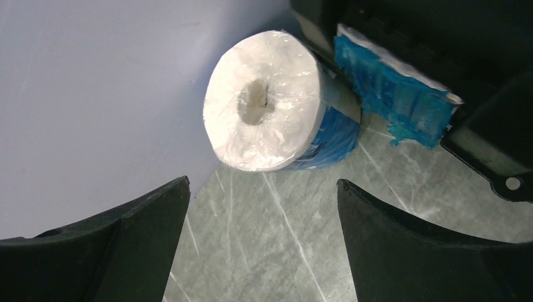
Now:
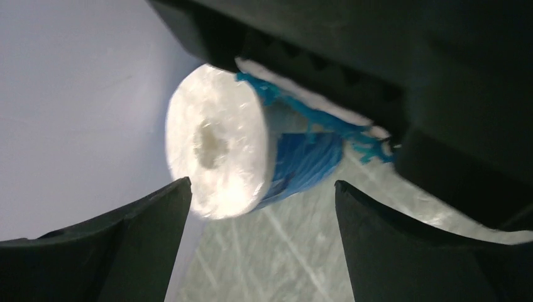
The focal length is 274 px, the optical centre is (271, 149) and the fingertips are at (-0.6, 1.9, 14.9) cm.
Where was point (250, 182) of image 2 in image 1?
[292, 141]
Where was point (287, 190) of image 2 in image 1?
[313, 159]
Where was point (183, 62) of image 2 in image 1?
[244, 25]
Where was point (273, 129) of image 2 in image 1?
[325, 99]
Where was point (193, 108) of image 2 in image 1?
[247, 67]
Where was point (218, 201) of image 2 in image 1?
[253, 154]
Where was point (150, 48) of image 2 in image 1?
[224, 3]
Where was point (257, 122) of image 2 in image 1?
[313, 90]
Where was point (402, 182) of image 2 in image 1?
[406, 176]
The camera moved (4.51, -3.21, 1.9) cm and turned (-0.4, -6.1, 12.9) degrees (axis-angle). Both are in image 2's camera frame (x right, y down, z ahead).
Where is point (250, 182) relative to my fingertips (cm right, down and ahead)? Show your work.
Match in image 1: (292, 141)
Lens distortion: small
With the camera's turn undone = (292, 141) rotated by (0.4, 6.1, -12.9) degrees = (319, 131)
Parallax in x = 319 - 250 = 69 px
Pixels from centre = 319 - 271 = 48 px
Depth = (focal length * move right - pixels from centre * move ahead) / parallax = (274 * 4.51 - 48 * 1.9) / 69 = (1235.74 - 91.2) / 69 = 1144.54 / 69 = 16.6 cm
Right of the camera = (x - centre x) * depth / focal length = (250 - 271) * 16.6 / 274 = -1.3 cm
Down from the camera = (y - centre y) * depth / focal length = (182 - 149) * 16.6 / 274 = 2.0 cm
Offset = (right, down, depth) - fingertips = (-1.3, 2.0, 16.6) - (-0.6, 1.9, 14.9) = (-0.7, 0.1, 1.7) cm
Would the fingertips close on that exact spot? maybe
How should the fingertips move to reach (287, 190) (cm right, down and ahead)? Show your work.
Match in image 1: (313, 159)
Lens distortion: small
With the camera's turn undone = (313, 159) rotated by (0.4, 6.1, -12.9) degrees = (344, 144)
Parallax in x = 344 - 287 = 57 px
Pixels from centre = 344 - 271 = 73 px
Depth = (focal length * move right - pixels from centre * move ahead) / parallax = (274 * 4.51 - 73 * 1.9) / 57 = (1235.74 - 138.7) / 57 = 1097.04 / 57 = 19.2 cm
Right of the camera = (x - centre x) * depth / focal length = (287 - 271) * 19.2 / 274 = 1.1 cm
Down from the camera = (y - centre y) * depth / focal length = (190 - 149) * 19.2 / 274 = 2.9 cm
Offset = (right, down, depth) - fingertips = (1.1, 2.9, 19.2) - (-0.6, 1.9, 14.9) = (1.7, 1.0, 4.3) cm
Would the fingertips close on that exact spot? no
